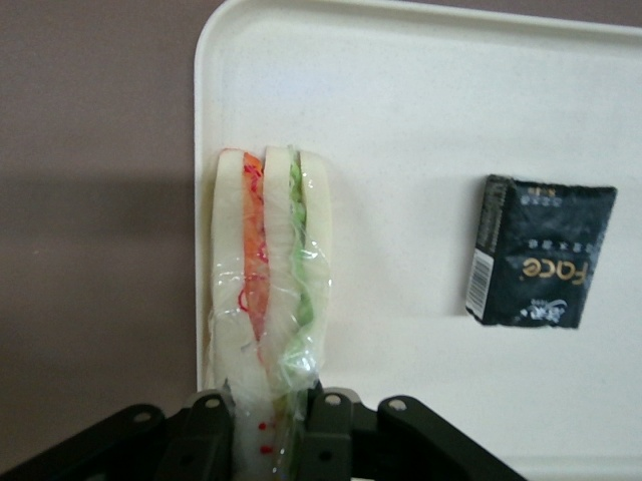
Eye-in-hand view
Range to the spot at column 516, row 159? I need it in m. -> 0.199 meters
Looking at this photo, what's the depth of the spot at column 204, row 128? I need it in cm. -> 18.3 centimeters
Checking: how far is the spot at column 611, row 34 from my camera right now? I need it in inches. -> 7.4 inches
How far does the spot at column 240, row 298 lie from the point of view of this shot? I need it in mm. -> 133 millimeters
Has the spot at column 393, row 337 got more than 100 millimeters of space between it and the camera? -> yes
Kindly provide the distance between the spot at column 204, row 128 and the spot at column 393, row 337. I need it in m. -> 0.148 meters
